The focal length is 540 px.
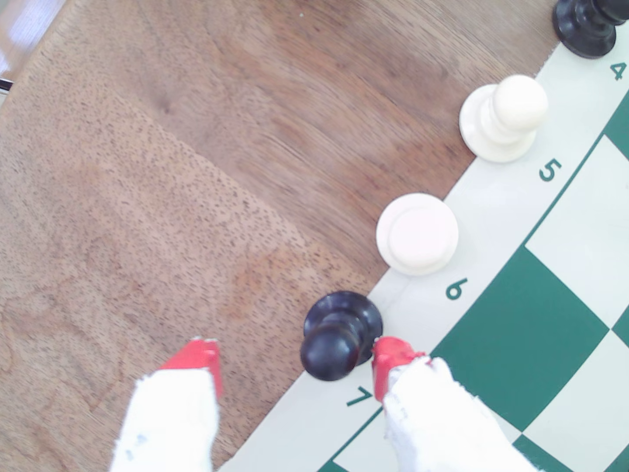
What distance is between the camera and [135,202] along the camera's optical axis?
12.7 cm

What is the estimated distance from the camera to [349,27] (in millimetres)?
119

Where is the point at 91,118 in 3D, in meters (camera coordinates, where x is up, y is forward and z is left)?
(0.031, 0.126, 0.058)

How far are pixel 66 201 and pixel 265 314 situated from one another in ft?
0.200

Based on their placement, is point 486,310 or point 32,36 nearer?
point 486,310

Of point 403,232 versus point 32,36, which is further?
point 32,36

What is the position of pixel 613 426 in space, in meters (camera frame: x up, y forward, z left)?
(-0.055, 0.125, -0.087)

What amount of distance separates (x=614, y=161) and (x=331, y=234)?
0.075m

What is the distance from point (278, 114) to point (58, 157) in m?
0.061

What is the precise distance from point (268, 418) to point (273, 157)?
0.065m

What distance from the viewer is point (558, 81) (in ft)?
0.380

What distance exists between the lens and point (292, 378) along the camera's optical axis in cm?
13.0

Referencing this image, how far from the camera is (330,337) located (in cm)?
10.3

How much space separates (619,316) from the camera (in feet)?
0.399

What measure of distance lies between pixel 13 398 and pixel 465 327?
0.452 feet

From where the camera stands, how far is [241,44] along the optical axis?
0.121 metres

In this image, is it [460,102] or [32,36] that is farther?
[32,36]

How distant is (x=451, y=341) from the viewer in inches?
4.94

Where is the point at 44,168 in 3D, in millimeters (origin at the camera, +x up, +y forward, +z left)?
(19, 128, 74)

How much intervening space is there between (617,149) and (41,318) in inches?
6.42

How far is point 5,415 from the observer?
0.462 feet
